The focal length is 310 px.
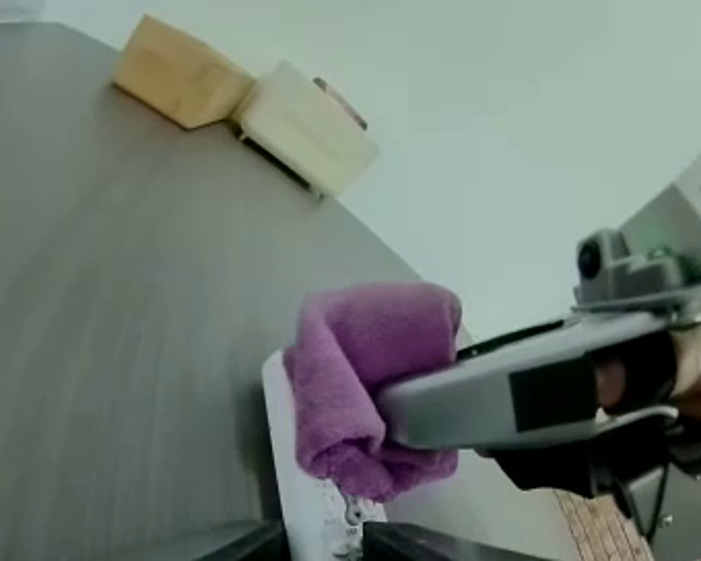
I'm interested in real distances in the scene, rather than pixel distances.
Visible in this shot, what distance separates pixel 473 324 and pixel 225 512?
3.839 feet

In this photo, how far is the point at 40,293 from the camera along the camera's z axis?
0.083 m

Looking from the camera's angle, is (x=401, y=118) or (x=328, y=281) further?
(x=401, y=118)

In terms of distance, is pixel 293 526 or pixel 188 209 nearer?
pixel 293 526

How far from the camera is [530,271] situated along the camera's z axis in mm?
1031

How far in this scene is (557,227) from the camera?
938mm

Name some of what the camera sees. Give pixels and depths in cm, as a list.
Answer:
- white remote control (324, 531): 8.2 cm
- cloth (368, 376): 11.2 cm

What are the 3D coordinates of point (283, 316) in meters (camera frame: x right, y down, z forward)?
(-0.043, 0.022, 0.197)

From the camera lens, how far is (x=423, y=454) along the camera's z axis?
10.3 cm

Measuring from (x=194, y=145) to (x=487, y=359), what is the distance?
34.2 cm

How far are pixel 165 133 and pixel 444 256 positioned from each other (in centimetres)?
75.9

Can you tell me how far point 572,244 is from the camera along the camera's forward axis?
3.293 ft

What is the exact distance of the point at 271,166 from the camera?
0.480 metres

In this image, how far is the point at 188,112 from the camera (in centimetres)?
31.7

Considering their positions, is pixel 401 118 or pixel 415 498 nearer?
pixel 415 498

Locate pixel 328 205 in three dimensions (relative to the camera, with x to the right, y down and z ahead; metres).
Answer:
(-0.038, -0.140, 0.591)

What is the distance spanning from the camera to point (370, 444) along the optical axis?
9.5 centimetres

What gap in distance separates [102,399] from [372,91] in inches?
26.09
